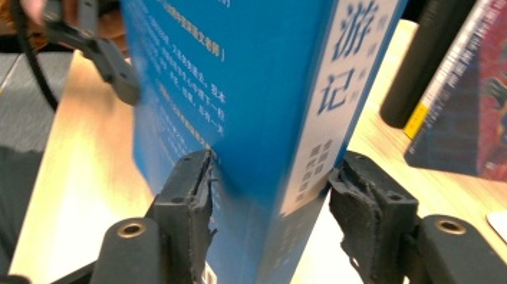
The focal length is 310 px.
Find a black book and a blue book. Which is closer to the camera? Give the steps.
Black book: pixel (415, 73), depth ≈ 30.2 cm
Blue book: pixel (259, 50), depth ≈ 7.0 cm
Depths: 7.0 < 30.2
Closer: blue book
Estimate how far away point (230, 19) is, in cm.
7.5
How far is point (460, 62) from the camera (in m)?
0.241
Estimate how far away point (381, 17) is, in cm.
6.4
